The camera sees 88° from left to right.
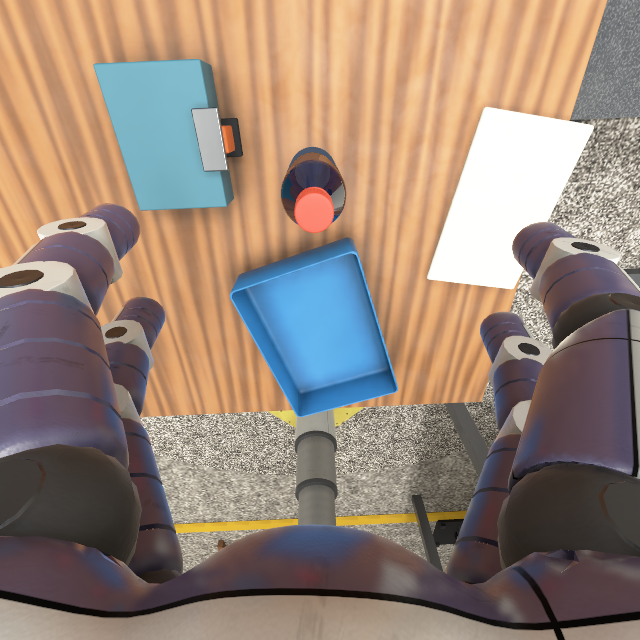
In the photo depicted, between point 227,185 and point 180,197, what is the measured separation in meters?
0.057

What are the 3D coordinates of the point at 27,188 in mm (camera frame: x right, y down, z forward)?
(-372, -167, 416)

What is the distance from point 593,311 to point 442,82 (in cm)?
37.9

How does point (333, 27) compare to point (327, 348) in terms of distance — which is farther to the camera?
point (327, 348)

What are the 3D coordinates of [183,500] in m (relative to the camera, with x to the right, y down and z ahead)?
(-0.909, 1.203, 2.179)

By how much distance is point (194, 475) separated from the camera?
6.679 ft

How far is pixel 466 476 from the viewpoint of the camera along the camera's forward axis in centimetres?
211.3

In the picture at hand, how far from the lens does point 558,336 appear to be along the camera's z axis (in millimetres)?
111

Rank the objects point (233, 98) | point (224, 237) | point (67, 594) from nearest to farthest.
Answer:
point (67, 594), point (233, 98), point (224, 237)

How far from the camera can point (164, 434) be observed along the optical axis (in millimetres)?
1828

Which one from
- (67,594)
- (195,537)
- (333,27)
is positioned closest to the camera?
(67,594)

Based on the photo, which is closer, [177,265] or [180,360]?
[177,265]

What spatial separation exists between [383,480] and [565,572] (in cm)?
233.3

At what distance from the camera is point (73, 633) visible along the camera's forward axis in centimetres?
3.6

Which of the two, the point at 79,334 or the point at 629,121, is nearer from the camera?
the point at 79,334

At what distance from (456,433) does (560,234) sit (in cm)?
197.7

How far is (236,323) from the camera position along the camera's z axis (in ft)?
1.744

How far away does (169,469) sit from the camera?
1997mm

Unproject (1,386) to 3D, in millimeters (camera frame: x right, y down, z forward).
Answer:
(-62, 13, 64)

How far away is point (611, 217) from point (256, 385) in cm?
147.1

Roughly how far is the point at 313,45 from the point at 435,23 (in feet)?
0.423

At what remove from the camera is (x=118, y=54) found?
34.8 cm

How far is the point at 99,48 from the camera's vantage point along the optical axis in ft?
1.134
